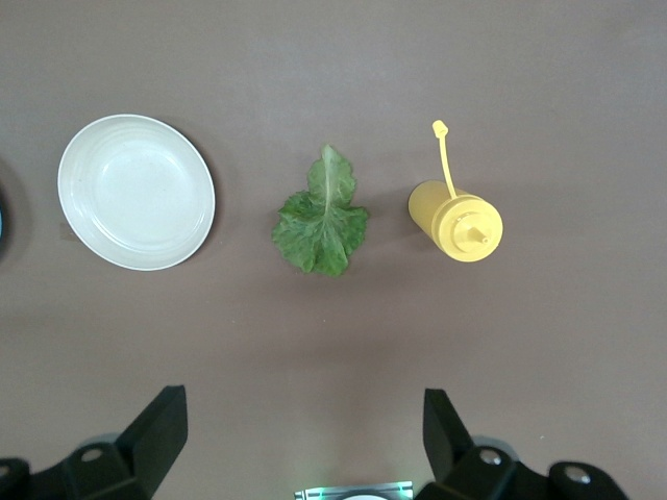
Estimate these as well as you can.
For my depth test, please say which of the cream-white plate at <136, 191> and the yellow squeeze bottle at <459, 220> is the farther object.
cream-white plate
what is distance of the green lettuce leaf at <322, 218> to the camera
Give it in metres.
0.524
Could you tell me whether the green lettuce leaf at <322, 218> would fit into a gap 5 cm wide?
Nope
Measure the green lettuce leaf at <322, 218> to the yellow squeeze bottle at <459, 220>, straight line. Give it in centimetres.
20.0
